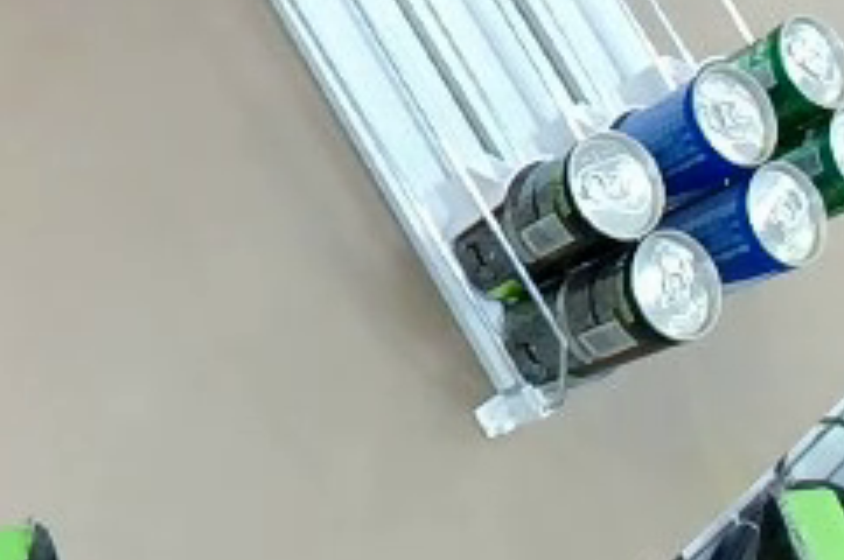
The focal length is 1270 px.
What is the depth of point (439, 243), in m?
0.650
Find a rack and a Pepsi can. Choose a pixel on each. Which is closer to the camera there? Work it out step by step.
Rack: at (453, 8), depth: about 70.7 cm
Pepsi can: at (712, 131), depth: about 57.5 cm
Comparison: 57.5 < 70.7
Answer: Pepsi can
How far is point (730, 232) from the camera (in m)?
0.585
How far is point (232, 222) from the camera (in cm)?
61.8
